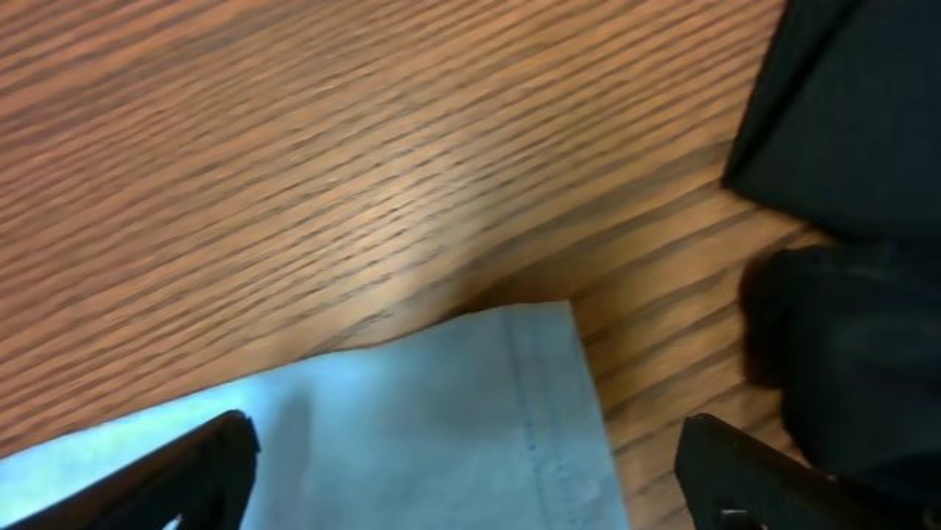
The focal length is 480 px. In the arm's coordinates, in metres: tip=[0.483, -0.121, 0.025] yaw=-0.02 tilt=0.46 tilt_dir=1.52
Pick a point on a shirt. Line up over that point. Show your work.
Shirt: at (440, 398)
Spot straight below the gripper: (464, 399)
Error right in the picture ≈ -0.006 m
Error up in the picture ≈ 0.001 m
Picture right, in the arm's axes = (cos(yaw), sin(yaw)) = (cos(-0.02), sin(-0.02)) = (1.000, -0.020)
Picture up, in the arm's axes = (-sin(yaw), cos(yaw)) = (0.020, 1.000)
Move = error right × picture right + error up × picture up = -0.006 × (1.000, -0.020) + 0.001 × (0.020, 1.000) = (-0.006, 0.001) m
Goal = tip + move = (0.483, -0.121) + (-0.006, 0.001) = (0.477, -0.120) m
Distance to move = √((-0.006)² + 0.001²) = 0.006 m
Lined up already (within 0.02 m)? 0.006 < 0.02, so yes
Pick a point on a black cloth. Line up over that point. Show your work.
Black cloth: at (852, 221)
Spot straight below the gripper: (464, 399)
Error right in the picture ≈ 0.092 m
Error up in the picture ≈ 0.047 m
Picture right, in the arm's axes = (cos(yaw), sin(yaw)) = (cos(-0.02), sin(-0.02)) = (1.000, -0.020)
Picture up, in the arm's axes = (-sin(yaw), cos(yaw)) = (0.020, 1.000)
Move = error right × picture right + error up × picture up = 0.092 × (1.000, -0.020) + 0.047 × (0.020, 1.000) = (0.093, 0.045) m
Goal = tip + move = (0.483, -0.121) + (0.093, 0.045) = (0.576, -0.076) m
Distance to move = √(0.093² + 0.045²) = 0.103 m
Lined up already (within 0.02 m)? 0.103 ≥ 0.02, so no
